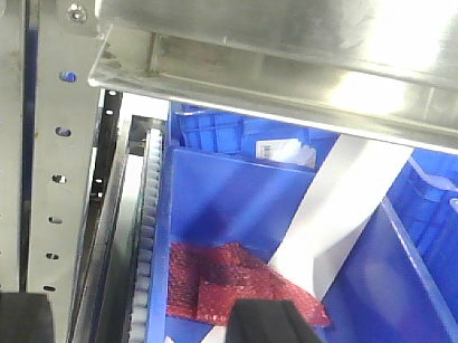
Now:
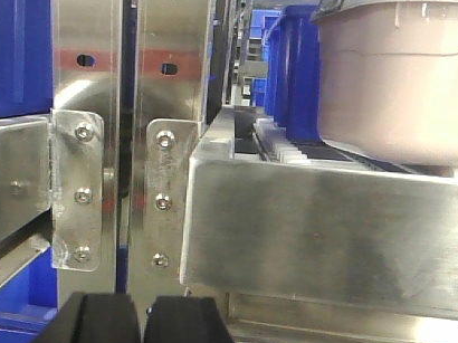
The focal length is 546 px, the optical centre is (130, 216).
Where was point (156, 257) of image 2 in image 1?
[73, 9]
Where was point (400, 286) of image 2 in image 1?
[341, 34]
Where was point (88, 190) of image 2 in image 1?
out of view
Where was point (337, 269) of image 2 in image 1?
[278, 10]
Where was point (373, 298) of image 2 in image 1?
[309, 48]
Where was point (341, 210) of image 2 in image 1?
out of view
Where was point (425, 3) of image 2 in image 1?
out of view
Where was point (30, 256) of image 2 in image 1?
out of view
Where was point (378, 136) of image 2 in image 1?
out of view
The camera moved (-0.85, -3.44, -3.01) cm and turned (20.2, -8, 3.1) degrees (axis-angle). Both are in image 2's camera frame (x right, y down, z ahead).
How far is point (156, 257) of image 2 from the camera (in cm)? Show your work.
Match in image 1: (73, 9)
Lens distortion: small
With the camera's turn undone = (73, 9) rotated by (-20.2, 8, -3.1) degrees = (146, 212)
Shift in y = 212 − 257 = -45 px
Pixels from centre = 212 − 216 = -4 px
Depth = (focal length × move down − pixels from centre × move ahead) ÷ shift = (546 × (-3.44) − (-4) × (-3.01)) ÷ (-45) = (-1878.24 − 12.04) ÷ (-45) = -1890.28 ÷ (-45) = 42.0 cm
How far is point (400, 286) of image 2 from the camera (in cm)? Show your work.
Match in image 1: (341, 34)
Lens distortion: small
With the camera's turn undone = (341, 34) rotated by (-20.2, 8, -3.1) degrees = (414, 215)
Shift in y = 215 − 286 = -71 px
Pixels from centre = 215 − 216 = -1 px
Depth = (focal length × move down − pixels from centre × move ahead) ÷ shift = (546 × (-3.44) − (-1) × (-3.01)) ÷ (-71) = (-1878.24 − 3.01) ÷ (-71) = -1881.25 ÷ (-71) = 26.5 cm
